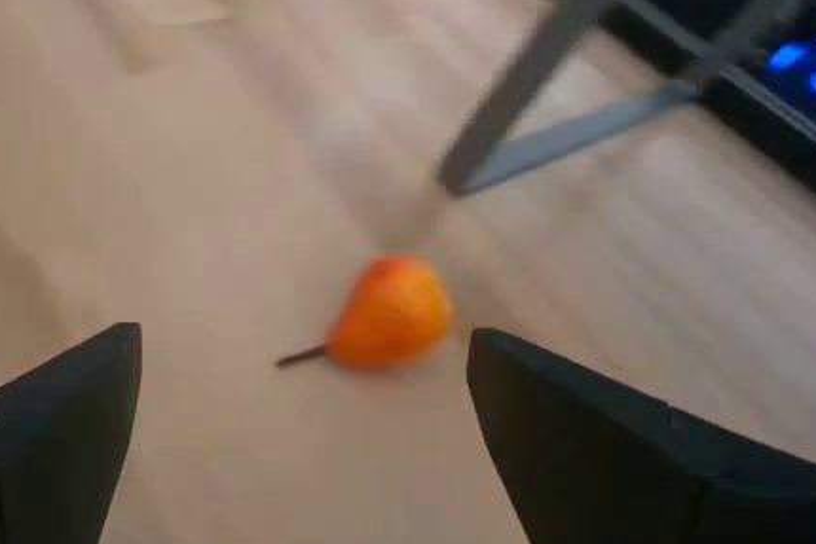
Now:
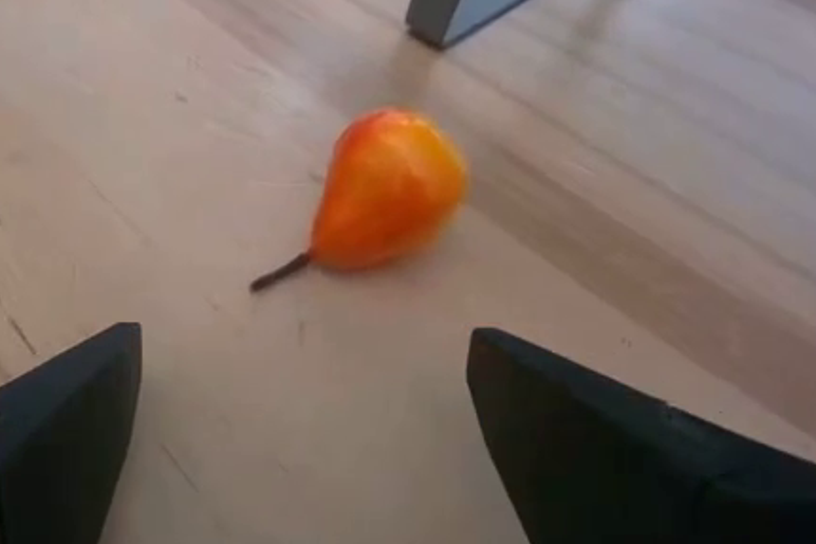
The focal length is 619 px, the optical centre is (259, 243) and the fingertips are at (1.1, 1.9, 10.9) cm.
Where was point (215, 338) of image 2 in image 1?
[244, 397]
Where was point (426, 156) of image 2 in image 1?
[423, 298]
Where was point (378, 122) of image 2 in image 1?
[393, 265]
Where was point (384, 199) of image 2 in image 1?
[387, 324]
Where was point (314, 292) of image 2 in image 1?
[323, 378]
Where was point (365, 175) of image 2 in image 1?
[377, 301]
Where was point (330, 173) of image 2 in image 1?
[352, 292]
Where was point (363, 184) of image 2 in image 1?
[375, 307]
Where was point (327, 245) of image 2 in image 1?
[339, 345]
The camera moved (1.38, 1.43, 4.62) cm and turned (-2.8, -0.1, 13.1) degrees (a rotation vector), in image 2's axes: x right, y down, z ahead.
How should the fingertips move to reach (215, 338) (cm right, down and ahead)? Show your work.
Match in image 1: (244, 397)
Lens distortion: small
Without the rotation = (244, 397) rotated by (2.8, 0.1, -13.1) degrees = (277, 365)
Disparity in x = 277 − 215 = 62 px
Pixels from centre = 277 − 259 = 18 px
Depth = (focal length × move right − pixels from centre × move ahead) / disparity = (619 × 1.38 − 18 × 4.62) / 62 = (854.22 − 83.16) / 62 = 771.06 / 62 = 12.4 cm
Right of the camera = (x − centre x) × depth / focal length = (215 − 259) × 12.4 / 619 = -0.9 cm
Down from the camera = (y − centre y) × depth / focal length = (338 − 243) × 12.4 / 619 = 1.9 cm
Offset = (right, down, depth) − fingertips = (-0.9, 1.9, 12.4) − (1.1, 1.9, 10.9) = (-2.0, 0.0, 1.5) cm
Would closing now pinch that exact spot? maybe
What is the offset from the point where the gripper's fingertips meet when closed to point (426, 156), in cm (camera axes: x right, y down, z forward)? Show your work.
Match in image 1: (423, 298)
Lens distortion: small
Without the rotation = (423, 298) rotated by (2.8, 0.1, -13.1) degrees = (429, 229)
Disparity in y = 229 − 156 = 73 px
Pixels from centre = 229 − 243 = -14 px
Depth = (focal length × move down − pixels from centre × move ahead) / disparity = (619 × 1.43 − (-14) × 4.62) / 73 = (885.17 − (-64.68)) / 73 = 949.85 / 73 = 13.0 cm
Right of the camera = (x − centre x) × depth / focal length = (426 − 259) × 13.0 / 619 = 3.5 cm
Down from the camera = (y − centre y) × depth / focal length = (156 − 243) × 13.0 / 619 = -1.8 cm
Offset = (right, down, depth) − fingertips = (3.5, -1.8, 13.0) − (1.1, 1.9, 10.9) = (2.4, -3.7, 2.1) cm
Would closing now pinch that exact spot? no
